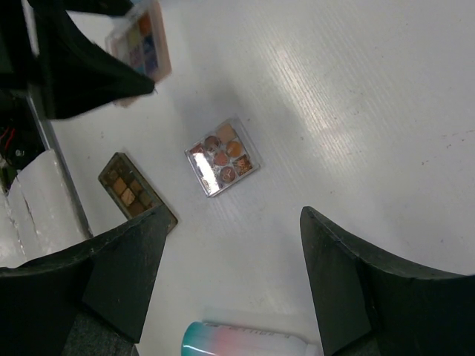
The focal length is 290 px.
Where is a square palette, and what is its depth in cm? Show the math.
Pixel: (223, 157)
Opposite edges: (195, 173), (250, 140)
Size in pixels = √((250 − 195)² + (173 − 140)²) = 64 px
Physical size ≈ 7.7 cm
Depth = focal length × physical size ÷ size in pixels = 290 × 7.7 ÷ 64 = 34.9 cm
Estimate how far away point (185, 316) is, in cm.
35.3
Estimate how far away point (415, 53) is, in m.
0.265
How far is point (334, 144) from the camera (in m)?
0.291
